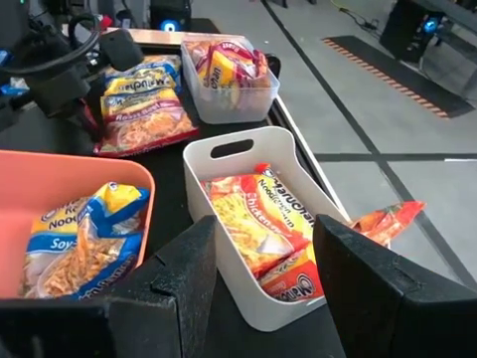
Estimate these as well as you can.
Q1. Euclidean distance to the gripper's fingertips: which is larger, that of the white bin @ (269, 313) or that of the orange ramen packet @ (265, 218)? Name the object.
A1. orange ramen packet

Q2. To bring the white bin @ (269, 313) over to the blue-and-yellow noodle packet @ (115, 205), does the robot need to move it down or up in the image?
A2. up

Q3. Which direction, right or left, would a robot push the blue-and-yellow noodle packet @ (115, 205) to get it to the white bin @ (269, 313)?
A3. right

